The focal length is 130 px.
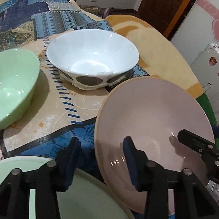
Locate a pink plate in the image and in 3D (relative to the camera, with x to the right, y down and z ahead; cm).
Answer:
(155, 124), at (6.2, 2.0, 16.3)

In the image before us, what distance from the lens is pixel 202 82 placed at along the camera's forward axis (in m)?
0.60

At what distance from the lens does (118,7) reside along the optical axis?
1.47 m

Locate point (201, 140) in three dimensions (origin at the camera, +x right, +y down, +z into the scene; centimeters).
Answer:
(10.9, 3.6, 11.6)

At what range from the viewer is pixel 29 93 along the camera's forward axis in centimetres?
11.2

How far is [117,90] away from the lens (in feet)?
0.42

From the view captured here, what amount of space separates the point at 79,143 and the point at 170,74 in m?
0.21

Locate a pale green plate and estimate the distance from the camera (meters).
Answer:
(92, 211), 0.089 meters

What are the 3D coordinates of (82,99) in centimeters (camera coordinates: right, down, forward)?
(-3.7, -1.4, 16.8)

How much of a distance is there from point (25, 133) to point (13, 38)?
10.52 inches

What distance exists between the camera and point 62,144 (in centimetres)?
12.7

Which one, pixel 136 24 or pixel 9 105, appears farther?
pixel 136 24

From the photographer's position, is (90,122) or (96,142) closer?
(96,142)

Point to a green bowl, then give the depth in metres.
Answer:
(0, 93), 0.146 metres

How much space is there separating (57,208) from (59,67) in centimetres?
13.8

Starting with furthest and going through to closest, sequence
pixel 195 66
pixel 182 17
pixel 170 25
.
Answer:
pixel 170 25
pixel 182 17
pixel 195 66

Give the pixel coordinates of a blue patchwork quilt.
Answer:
(6, 28)

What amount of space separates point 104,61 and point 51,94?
11.1 cm

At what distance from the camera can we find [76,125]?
0.14 metres

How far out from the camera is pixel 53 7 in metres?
0.30

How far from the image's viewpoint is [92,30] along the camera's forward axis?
0.21m
